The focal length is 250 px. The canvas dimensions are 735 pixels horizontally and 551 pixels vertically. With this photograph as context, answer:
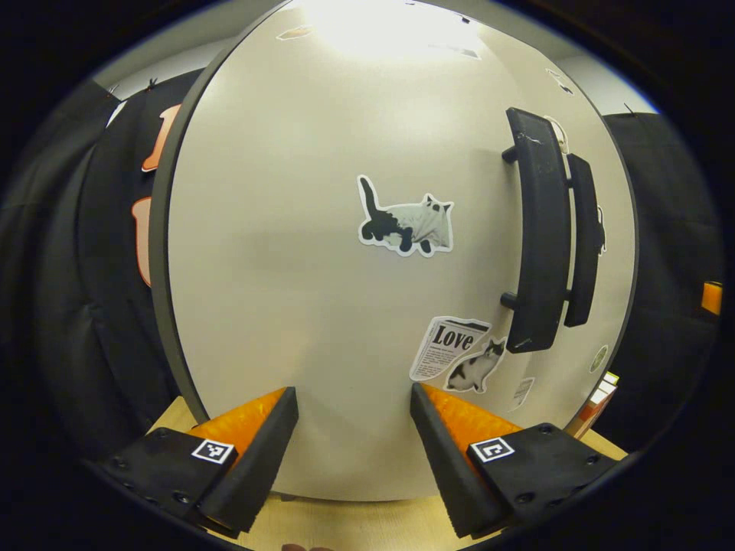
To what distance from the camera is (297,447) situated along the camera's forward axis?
14.5 centimetres

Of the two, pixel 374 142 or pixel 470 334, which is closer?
pixel 374 142

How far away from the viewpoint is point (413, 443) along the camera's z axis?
0.15 metres

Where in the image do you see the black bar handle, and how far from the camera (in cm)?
(540, 229), 9.3 cm

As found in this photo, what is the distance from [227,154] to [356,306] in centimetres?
12.9

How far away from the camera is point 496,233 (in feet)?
0.45

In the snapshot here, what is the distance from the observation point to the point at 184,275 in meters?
0.12

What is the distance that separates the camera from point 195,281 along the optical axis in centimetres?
12.0

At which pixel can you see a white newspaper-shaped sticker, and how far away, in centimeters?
(449, 348), 14.6 centimeters

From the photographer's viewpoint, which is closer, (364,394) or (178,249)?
(178,249)

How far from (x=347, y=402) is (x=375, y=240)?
0.391ft

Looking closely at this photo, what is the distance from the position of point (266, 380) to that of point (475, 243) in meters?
0.16

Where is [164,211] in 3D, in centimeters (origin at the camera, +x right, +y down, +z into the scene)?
(-12.5, -4.6, 10.8)

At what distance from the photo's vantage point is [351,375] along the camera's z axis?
0.14m

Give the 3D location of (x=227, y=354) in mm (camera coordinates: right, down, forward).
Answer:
(-88, 57, 129)

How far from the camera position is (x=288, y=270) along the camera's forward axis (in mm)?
127

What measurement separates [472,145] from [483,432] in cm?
17.7

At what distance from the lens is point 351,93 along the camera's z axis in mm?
113
